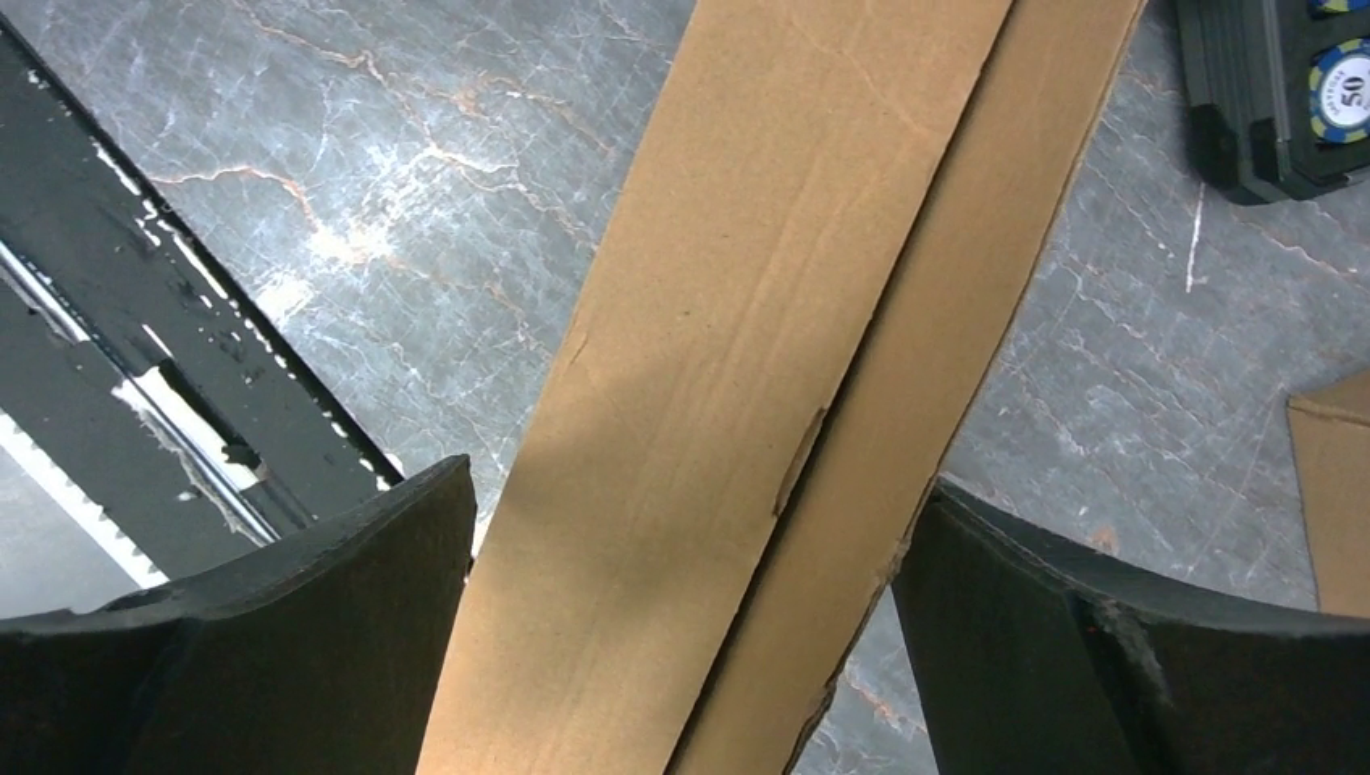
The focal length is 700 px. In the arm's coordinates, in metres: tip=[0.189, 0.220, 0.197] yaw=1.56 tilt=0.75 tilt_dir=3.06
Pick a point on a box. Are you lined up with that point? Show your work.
Box: at (672, 593)
Going straight down, the gripper lands at: (673, 465)
Gap right in the image ≈ 0.000 m
Gap up in the image ≈ -0.029 m
Image right, in the arm's axes = (cos(yaw), sin(yaw)) = (cos(1.56), sin(1.56)) = (0.011, 1.000)
Image up, in the arm's axes = (-sin(yaw), cos(yaw)) = (-1.000, 0.011)
Move = gap right · image right + gap up · image up = 0.000 · (0.011, 1.000) + (-0.029) · (-1.000, 0.011) = (0.029, 0.000) m
Target = tip + move = (0.189, 0.220) + (0.029, 0.000) = (0.218, 0.220) m
Distance to move = √(0.029² + 0.000²) = 0.029 m
Lined up (within 0.02 m)? 0.029 ≥ 0.02, so no
